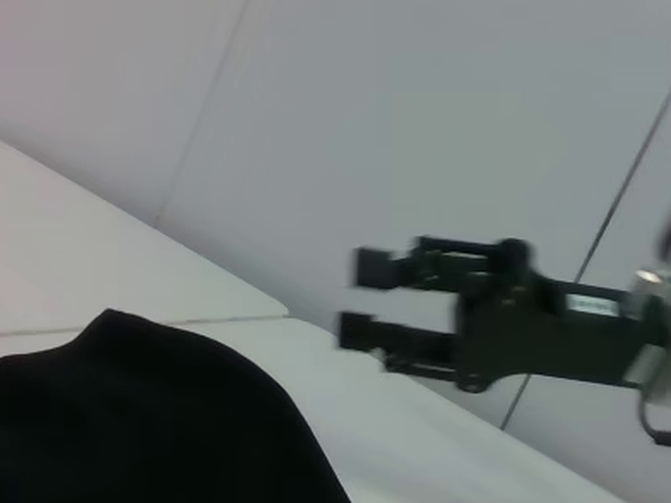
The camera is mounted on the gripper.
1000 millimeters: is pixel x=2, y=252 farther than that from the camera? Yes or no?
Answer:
no
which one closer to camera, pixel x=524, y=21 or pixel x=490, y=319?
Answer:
pixel x=490, y=319
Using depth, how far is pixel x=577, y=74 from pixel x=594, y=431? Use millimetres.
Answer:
290
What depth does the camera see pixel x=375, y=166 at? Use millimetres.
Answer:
902
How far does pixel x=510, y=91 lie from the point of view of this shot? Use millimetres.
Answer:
856
